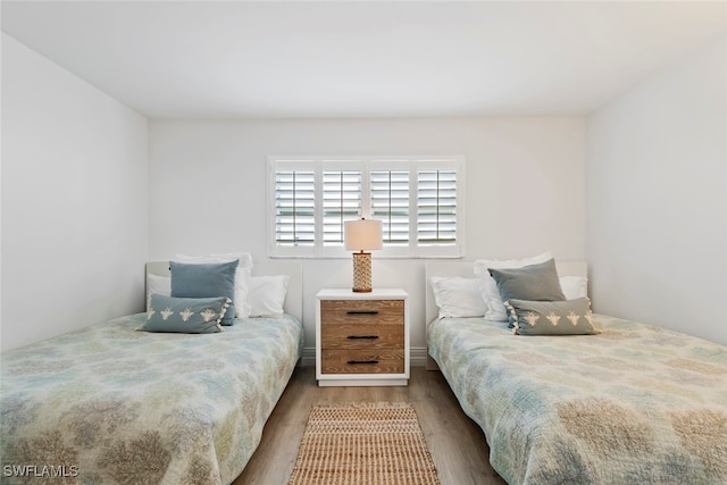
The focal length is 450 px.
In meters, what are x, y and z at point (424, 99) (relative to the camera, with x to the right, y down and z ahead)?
(0.48, -1.14, 3.59)

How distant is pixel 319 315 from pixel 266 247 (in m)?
0.96

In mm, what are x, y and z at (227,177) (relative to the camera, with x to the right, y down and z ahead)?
(-1254, -598, 4172)

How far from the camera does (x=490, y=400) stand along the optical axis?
2096mm

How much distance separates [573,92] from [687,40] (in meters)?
0.89

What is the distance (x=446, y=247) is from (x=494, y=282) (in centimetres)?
74

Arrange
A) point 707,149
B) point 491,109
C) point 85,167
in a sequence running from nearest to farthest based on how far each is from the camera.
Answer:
point 707,149, point 85,167, point 491,109

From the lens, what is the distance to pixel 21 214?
8.72 ft

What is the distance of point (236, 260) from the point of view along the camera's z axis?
11.6 feet

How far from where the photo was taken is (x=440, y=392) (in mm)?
3443

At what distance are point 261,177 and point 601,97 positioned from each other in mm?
2945

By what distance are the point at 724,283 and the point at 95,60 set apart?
4.03 metres

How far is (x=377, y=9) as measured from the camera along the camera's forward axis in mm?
2234

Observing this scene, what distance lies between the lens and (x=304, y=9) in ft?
7.29

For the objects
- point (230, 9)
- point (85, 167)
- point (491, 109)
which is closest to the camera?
point (230, 9)

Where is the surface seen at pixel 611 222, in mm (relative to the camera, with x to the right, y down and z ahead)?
(2042, -168, 3717)

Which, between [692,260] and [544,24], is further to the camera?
[692,260]

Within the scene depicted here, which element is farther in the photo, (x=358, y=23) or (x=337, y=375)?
(x=337, y=375)

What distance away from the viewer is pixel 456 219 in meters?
4.12

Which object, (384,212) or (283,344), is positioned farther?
(384,212)

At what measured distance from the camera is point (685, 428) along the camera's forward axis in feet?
5.12

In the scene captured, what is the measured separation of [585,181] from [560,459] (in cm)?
320

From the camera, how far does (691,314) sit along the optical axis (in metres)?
2.86
